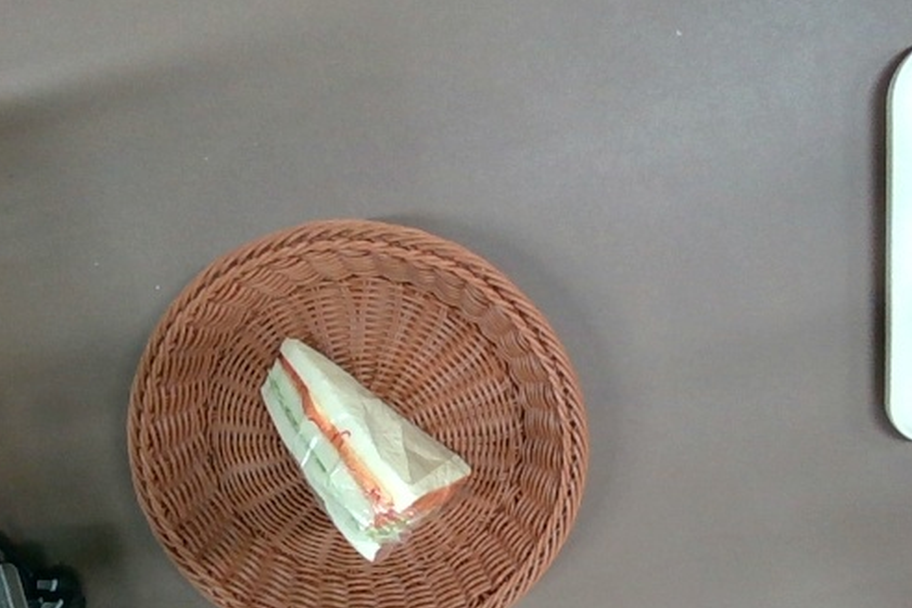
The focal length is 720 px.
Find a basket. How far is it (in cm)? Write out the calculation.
Position in the image: (225, 330)
Edge pixels: (128, 437), (586, 437)
Size in the image = 586 − 128 = 458 px
Physical size ≈ 28.8 cm
Distance from the camera = focal length × physical size / size in the image = 720 × 28.8 / 458 = 45.3 cm
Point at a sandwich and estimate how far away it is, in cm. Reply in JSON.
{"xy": [364, 447], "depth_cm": 40.8}
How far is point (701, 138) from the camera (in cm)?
45.8
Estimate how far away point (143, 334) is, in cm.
49.1
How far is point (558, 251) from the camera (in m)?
0.477
